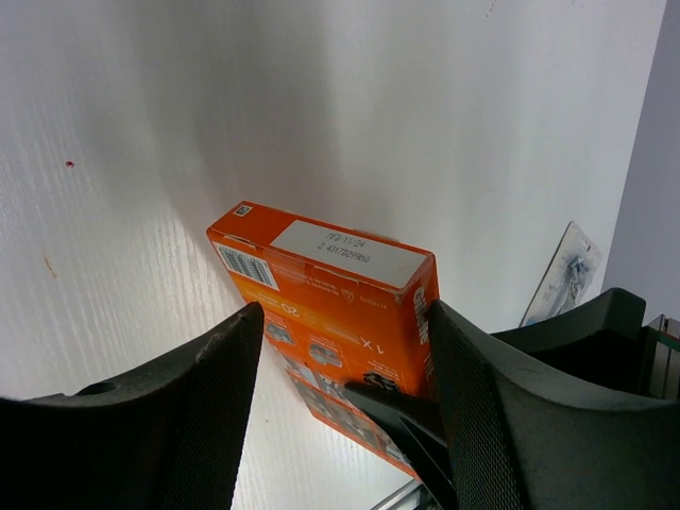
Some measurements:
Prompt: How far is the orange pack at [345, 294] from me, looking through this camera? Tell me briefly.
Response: 14.7cm or so.

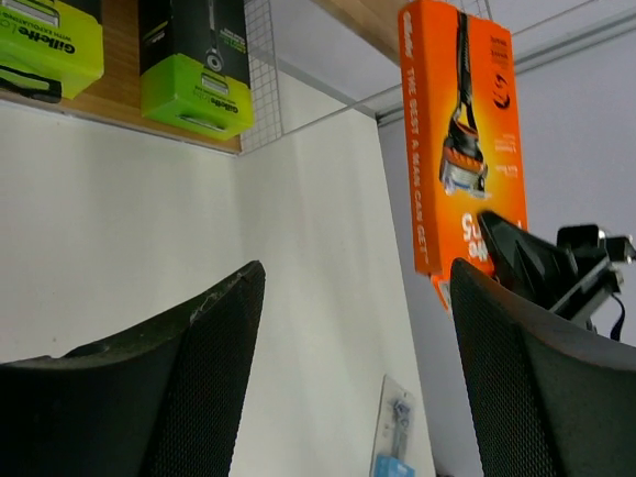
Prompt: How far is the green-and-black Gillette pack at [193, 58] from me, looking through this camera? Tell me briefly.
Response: 41.5cm or so.

